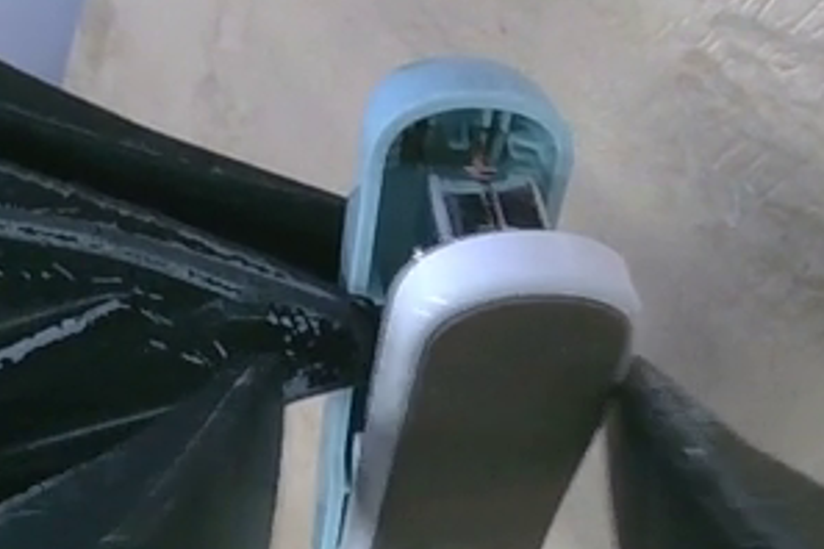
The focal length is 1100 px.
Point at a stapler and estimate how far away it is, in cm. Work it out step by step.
Pixel: (450, 453)
Endpoints: (367, 374), (605, 399)
Apparent size = sqrt((605 - 367)^2 + (399 - 374)^2) = 239 px
Real size: about 2.9 cm
Depth = focal length * real size / apparent size = 1100 * 2.9 / 239 = 13.3 cm
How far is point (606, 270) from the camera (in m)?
0.12
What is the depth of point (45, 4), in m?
0.59
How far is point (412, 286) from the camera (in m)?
0.12
